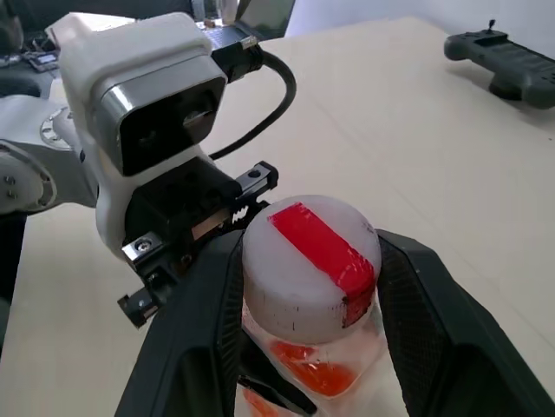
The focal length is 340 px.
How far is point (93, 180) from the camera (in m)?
0.176
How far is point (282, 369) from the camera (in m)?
0.122
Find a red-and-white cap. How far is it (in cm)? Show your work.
Pixel: (313, 255)
Edges: (311, 195), (311, 343)
Apparent size = 343 - 195 = 148 px
Real size: about 4.1 cm
Depth = focal length * real size / apparent size = 340 * 4.1 / 148 = 9.4 cm
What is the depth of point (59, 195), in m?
0.224
